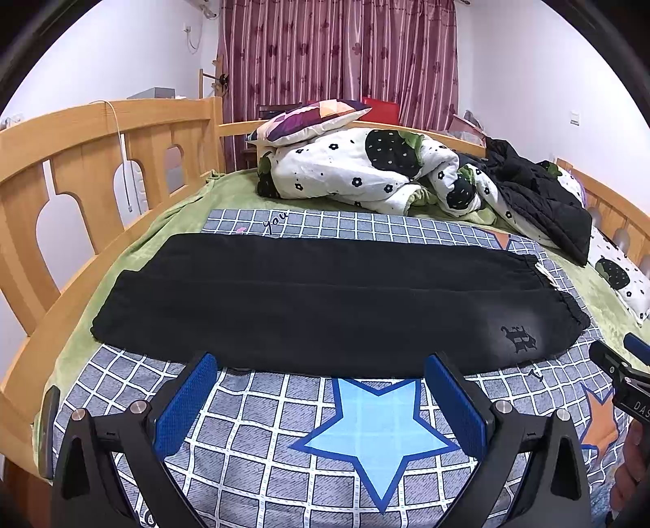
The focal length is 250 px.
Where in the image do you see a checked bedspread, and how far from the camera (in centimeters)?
(284, 459), 19.5 centimeters

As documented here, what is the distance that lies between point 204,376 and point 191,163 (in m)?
0.956

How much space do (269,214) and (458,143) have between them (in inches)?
38.12

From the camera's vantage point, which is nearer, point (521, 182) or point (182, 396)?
point (182, 396)

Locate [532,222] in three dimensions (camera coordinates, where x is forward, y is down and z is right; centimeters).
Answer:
(63.1, -21.2, 74.9)

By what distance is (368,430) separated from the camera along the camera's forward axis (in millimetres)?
224

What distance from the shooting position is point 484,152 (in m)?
0.930

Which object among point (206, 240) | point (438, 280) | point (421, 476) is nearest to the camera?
point (421, 476)

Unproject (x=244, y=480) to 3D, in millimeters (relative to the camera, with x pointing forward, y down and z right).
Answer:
(170, 184, -71)

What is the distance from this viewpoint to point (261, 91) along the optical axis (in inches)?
69.08

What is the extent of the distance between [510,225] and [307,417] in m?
0.920

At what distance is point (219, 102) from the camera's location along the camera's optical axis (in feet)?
2.732

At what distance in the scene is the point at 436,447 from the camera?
0.659 feet

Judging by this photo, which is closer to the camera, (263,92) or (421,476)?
(421,476)

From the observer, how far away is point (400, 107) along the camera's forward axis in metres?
1.883

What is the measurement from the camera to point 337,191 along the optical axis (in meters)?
0.661

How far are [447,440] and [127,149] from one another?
2.705 ft

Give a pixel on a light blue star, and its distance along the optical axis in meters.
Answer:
[376,431], 0.223 meters

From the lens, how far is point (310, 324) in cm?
32.4
